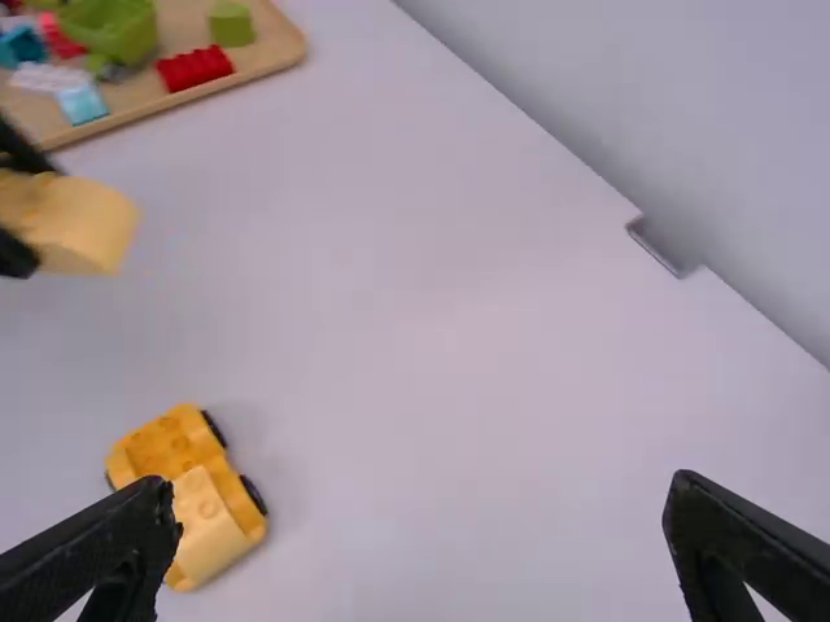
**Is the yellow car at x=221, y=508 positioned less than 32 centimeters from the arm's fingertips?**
Yes

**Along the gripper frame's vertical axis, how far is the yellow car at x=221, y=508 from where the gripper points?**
12.9 centimeters down

